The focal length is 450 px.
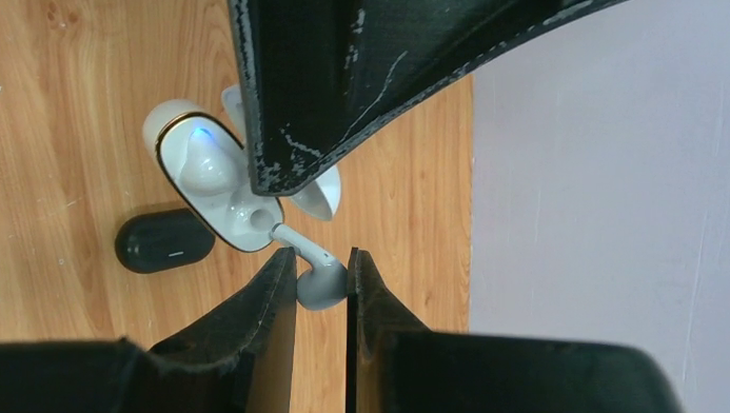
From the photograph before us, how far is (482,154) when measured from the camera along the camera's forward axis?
0.56m

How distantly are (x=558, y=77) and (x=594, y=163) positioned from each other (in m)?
0.10

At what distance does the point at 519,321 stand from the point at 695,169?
25.2 centimetres

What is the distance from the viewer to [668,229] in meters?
0.44

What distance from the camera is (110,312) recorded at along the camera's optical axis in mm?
288

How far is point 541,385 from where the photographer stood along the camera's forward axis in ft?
0.10

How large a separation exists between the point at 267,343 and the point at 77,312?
265mm

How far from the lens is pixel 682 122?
1.371ft

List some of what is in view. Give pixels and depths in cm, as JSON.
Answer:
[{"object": "charging case", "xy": [208, 174], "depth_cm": 12.0}, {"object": "white earbud", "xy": [317, 284], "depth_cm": 10.8}]

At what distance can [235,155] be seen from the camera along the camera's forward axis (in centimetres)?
12.4

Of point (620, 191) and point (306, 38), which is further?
point (620, 191)

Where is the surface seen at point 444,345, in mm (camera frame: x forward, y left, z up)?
(34, -6, -10)

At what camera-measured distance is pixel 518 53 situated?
0.51 m

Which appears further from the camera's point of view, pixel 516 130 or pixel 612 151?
pixel 516 130

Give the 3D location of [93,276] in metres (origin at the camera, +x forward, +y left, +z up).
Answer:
(0.278, 0.175, -0.045)

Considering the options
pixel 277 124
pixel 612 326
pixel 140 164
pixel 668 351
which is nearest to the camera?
pixel 277 124

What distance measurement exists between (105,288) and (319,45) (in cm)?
26.4

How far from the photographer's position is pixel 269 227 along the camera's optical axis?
14.0 cm
